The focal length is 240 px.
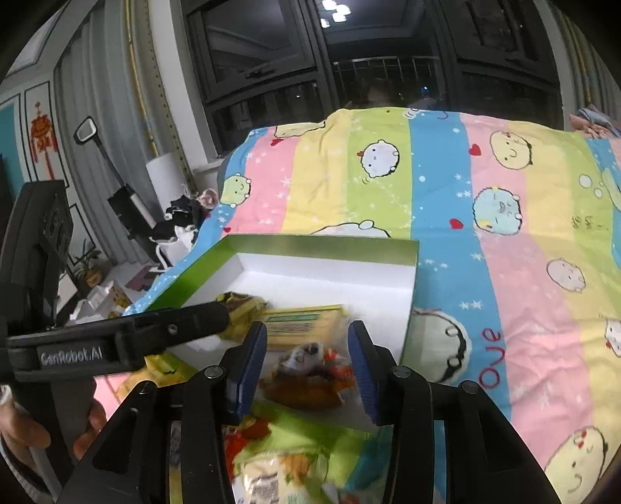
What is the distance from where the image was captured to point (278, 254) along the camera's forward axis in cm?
33.1

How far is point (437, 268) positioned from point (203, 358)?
32.0 cm

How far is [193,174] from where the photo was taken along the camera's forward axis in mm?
1164

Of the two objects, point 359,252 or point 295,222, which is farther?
point 295,222

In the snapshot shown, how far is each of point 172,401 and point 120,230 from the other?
206.2 centimetres

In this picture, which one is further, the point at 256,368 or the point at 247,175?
the point at 247,175

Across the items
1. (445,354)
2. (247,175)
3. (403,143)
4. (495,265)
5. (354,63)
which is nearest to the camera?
(445,354)

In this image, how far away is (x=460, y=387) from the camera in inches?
2.51

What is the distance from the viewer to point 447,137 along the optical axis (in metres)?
0.355

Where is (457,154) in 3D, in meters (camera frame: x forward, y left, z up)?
(0.350, -0.280, 0.209)

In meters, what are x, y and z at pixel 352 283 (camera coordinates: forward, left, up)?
(0.303, -0.057, -0.023)

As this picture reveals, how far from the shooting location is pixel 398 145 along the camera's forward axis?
0.393 meters

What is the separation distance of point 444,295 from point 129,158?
1.655 meters

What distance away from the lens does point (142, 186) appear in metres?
1.165

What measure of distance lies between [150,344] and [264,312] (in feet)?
0.606

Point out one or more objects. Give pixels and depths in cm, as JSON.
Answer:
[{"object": "yellow cracker pack", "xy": [307, 326], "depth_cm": 23.0}, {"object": "yellow wrapped snack bag", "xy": [243, 310], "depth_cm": 25.4}, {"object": "cartoon bedspread", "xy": [505, 271], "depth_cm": 24.6}, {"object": "orange panda snack bag", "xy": [307, 376], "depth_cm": 15.1}]

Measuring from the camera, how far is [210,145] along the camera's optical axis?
1111 millimetres

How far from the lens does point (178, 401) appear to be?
0.211ft
